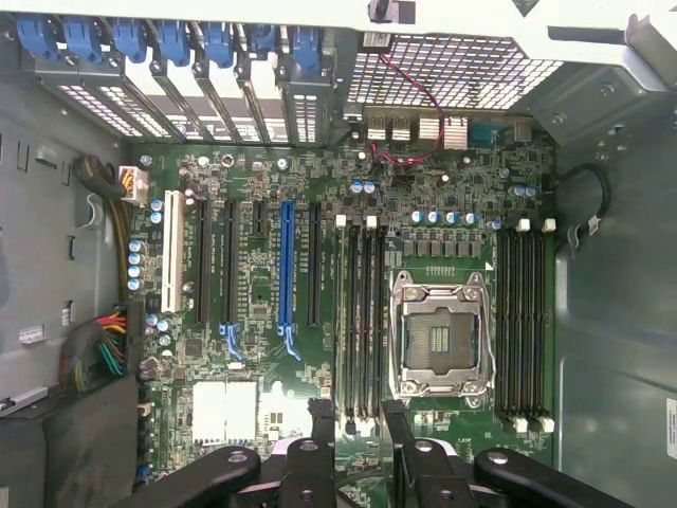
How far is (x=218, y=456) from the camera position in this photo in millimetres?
98

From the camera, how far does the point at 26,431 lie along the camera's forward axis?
18.3cm

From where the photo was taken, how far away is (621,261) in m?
0.261

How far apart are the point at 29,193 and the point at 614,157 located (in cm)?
34.2

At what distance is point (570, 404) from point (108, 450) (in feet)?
1.035

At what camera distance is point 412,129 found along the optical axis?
0.313 meters

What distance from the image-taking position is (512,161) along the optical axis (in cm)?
32.9

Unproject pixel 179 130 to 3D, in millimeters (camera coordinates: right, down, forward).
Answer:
(-110, -89, 288)

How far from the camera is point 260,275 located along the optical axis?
1.030ft

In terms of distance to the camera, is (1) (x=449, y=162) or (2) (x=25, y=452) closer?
(2) (x=25, y=452)

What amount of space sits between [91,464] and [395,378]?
0.201 m

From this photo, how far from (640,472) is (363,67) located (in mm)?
284

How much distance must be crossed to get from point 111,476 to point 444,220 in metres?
0.281

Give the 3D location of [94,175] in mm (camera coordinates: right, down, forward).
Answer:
(-145, -50, 247)

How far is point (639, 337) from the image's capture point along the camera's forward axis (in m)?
0.245

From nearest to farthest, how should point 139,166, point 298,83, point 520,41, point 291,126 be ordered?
point 520,41 → point 298,83 → point 291,126 → point 139,166

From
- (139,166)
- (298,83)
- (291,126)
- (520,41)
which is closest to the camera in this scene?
(520,41)

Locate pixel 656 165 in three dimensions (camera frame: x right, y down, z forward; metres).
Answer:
(0.180, -0.053, 0.232)

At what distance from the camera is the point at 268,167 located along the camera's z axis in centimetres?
31.7

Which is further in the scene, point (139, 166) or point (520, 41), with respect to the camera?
point (139, 166)

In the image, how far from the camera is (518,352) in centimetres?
32.1

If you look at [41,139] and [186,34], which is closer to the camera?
[186,34]

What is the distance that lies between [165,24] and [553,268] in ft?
1.008
